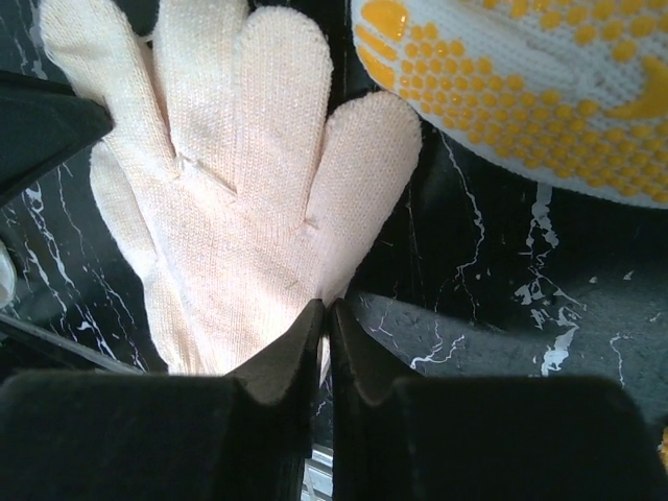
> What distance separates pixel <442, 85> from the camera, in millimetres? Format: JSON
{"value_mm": 95}
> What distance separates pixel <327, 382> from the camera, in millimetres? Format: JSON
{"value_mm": 195}
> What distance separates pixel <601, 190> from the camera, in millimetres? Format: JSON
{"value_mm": 94}
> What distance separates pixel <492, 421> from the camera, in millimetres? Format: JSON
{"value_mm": 31}
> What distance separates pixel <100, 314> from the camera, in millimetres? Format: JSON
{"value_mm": 282}
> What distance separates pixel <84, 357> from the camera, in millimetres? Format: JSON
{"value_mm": 335}
